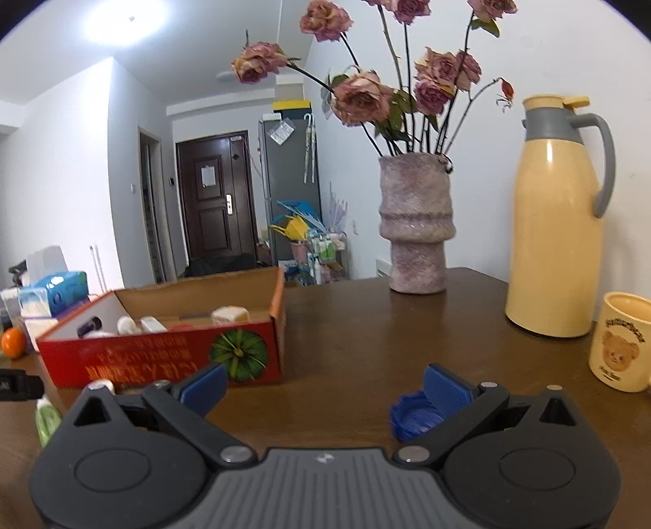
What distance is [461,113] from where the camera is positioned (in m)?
0.666

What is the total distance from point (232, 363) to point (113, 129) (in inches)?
121.13

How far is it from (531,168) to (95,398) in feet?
1.428

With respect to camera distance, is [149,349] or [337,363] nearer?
[149,349]

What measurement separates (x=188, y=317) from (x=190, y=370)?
0.769ft

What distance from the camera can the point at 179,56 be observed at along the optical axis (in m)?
2.159

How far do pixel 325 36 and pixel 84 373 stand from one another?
1.774 ft

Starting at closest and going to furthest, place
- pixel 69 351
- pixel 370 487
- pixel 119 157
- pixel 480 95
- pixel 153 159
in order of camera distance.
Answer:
pixel 370 487 → pixel 69 351 → pixel 480 95 → pixel 119 157 → pixel 153 159

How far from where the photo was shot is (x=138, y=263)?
275.1 centimetres

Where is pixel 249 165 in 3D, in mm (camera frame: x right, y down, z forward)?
(-1176, -1963, 4222)

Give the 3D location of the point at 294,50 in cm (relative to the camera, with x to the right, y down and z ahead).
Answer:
(-33.3, -252.9, 238.0)

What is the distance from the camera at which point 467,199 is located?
2.409 feet

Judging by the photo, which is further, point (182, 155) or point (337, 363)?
point (182, 155)

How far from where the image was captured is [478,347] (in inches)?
12.48

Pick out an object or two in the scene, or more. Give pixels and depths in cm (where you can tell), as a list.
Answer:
- bear mug (623, 342)
- blue cap (413, 419): 20.6 cm
- yellow thermos (558, 228): 27.4 cm

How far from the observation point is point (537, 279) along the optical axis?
31.1cm

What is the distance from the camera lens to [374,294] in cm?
53.1

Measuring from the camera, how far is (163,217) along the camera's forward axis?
11.582 ft
